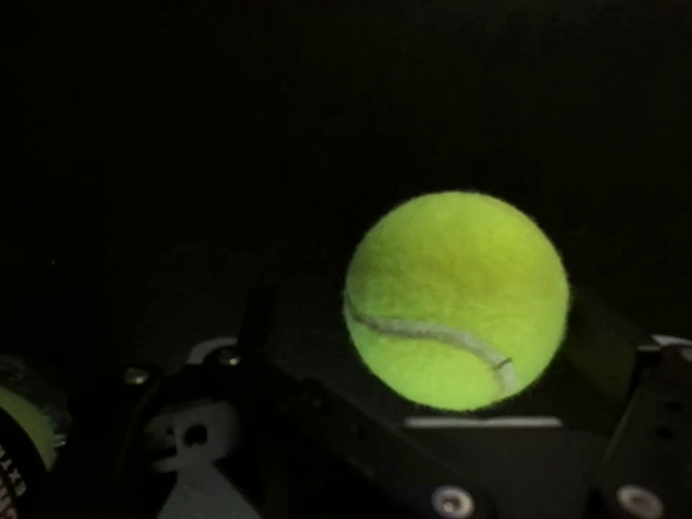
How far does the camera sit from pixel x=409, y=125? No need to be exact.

20 centimeters.

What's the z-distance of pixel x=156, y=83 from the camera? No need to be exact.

19 centimeters.

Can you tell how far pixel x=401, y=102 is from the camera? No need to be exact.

20 centimeters.

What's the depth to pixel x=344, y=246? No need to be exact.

20 centimeters.

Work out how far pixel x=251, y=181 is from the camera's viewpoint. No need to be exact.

20 centimeters.

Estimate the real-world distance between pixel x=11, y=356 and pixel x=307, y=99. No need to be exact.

15 centimeters.

